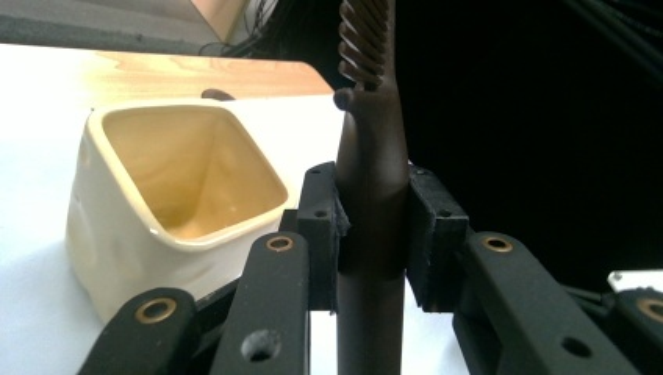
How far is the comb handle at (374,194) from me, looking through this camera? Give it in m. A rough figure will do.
Roughly 0.09m.
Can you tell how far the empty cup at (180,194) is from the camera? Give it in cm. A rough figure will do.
Close to 24cm.
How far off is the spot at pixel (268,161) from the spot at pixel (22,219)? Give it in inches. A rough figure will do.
It comes to 6in.
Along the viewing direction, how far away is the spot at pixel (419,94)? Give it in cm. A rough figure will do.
It's about 121cm away.
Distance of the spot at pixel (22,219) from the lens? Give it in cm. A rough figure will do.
About 21cm.
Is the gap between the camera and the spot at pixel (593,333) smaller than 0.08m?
Yes
